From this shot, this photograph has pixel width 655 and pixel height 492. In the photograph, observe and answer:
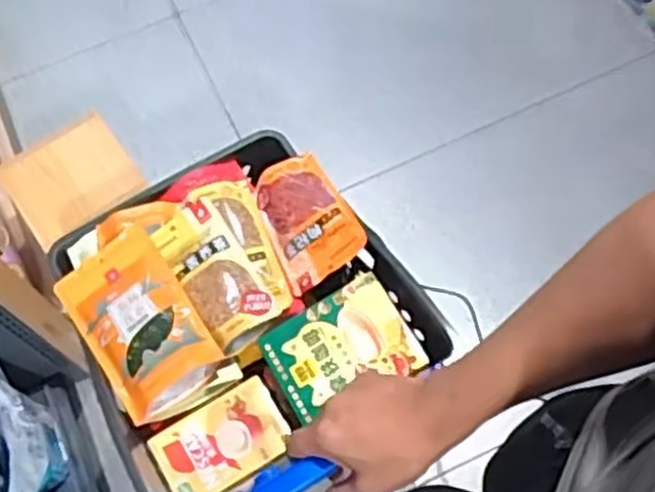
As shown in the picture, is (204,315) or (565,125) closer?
(204,315)

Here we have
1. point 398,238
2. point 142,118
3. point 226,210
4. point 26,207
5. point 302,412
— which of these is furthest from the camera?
point 142,118

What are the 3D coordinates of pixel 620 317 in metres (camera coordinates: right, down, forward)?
(0.177, 0.043, 0.465)

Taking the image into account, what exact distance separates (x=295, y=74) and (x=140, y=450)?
3.423 feet

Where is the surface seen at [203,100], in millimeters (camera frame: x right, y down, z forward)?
(-280, -327, 1697)

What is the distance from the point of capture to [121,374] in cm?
88.5

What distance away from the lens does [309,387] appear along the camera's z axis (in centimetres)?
89.3

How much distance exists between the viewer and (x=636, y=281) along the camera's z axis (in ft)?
1.485

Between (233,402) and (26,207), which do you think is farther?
(26,207)

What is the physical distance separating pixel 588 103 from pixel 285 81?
673 mm

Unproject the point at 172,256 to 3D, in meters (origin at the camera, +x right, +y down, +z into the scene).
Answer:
(-0.196, 0.014, 0.949)

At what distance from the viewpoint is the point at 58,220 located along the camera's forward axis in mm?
1194

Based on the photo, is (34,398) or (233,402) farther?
(34,398)

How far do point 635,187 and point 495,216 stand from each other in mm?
306

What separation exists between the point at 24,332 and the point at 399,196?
31.35 inches

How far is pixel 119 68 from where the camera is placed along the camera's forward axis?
1679 mm

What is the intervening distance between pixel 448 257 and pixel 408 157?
0.258m

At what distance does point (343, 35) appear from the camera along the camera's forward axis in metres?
1.772

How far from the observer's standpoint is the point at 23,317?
3.574 feet

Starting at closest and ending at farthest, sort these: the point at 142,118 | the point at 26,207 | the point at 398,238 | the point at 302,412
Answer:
the point at 302,412
the point at 26,207
the point at 398,238
the point at 142,118

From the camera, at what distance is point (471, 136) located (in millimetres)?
1667

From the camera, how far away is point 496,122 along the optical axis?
1673mm

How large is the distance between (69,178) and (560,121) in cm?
106.0
